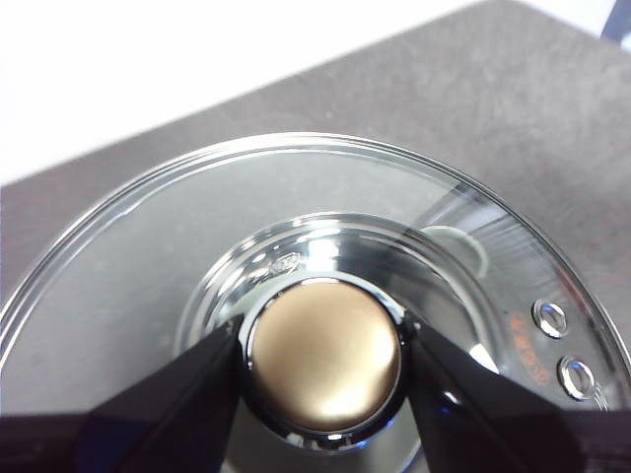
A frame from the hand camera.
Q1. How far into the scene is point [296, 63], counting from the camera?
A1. Estimated at 80.5 cm.

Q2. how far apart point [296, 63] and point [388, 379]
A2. ~78.3 cm

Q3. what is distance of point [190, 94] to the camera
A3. 71.1 cm, roughly.

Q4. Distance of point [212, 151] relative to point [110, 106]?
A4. Just about 52.7 cm.

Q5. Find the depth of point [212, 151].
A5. Approximately 20.4 cm.

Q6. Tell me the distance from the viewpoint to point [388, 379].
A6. Around 10.4 cm.

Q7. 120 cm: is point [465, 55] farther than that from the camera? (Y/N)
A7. N

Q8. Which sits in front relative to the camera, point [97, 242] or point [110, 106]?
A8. Point [97, 242].

